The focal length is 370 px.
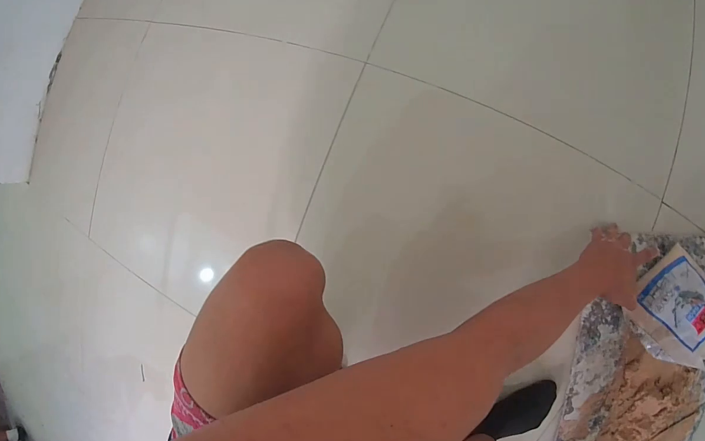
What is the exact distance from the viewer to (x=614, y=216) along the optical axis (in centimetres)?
55.5

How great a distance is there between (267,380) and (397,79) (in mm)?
512

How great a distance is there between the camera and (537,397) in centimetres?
53.5

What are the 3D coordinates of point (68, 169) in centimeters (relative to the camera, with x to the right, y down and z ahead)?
(-82.1, -16.1, 80.7)

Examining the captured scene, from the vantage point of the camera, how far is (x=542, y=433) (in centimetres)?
55.4

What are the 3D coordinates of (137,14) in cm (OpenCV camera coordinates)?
(-56.8, -55.2, 72.2)

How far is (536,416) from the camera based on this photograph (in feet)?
1.750

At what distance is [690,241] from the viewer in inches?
18.04

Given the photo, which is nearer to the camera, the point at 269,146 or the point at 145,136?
the point at 269,146

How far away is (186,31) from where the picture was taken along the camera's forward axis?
2.248 feet

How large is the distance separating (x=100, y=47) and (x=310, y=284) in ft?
3.210

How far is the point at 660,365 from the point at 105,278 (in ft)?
4.298

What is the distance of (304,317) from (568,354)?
0.498m

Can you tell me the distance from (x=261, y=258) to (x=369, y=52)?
43.8 centimetres

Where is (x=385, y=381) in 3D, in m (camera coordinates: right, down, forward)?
(0.019, 0.092, 0.193)

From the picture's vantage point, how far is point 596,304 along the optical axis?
0.516m

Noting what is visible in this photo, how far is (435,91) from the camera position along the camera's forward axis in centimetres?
58.2

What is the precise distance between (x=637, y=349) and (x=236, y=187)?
84.1cm

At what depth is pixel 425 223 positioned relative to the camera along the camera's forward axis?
1.984ft
